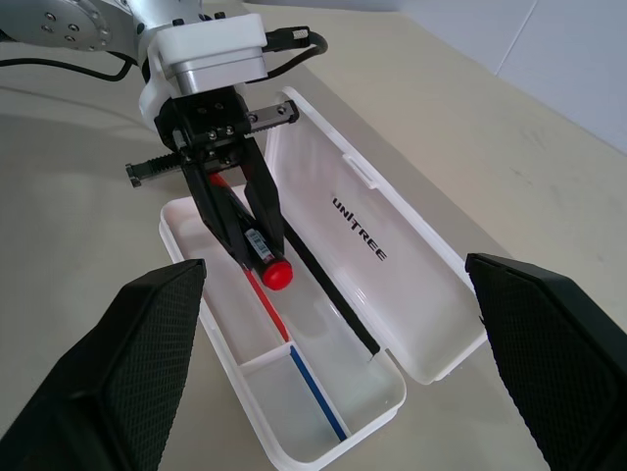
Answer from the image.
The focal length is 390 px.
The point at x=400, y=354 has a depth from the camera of 23.4 cm.
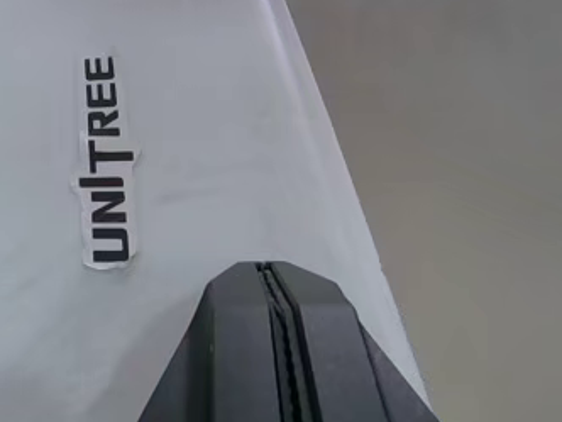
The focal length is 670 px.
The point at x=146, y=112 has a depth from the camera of 12.8 cm.
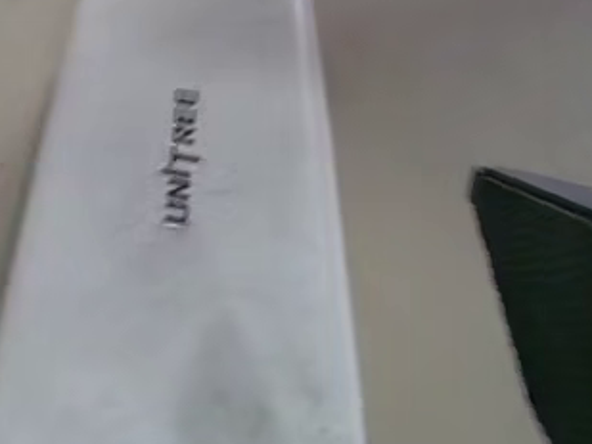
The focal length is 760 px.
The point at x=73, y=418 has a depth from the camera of 16.6 cm.
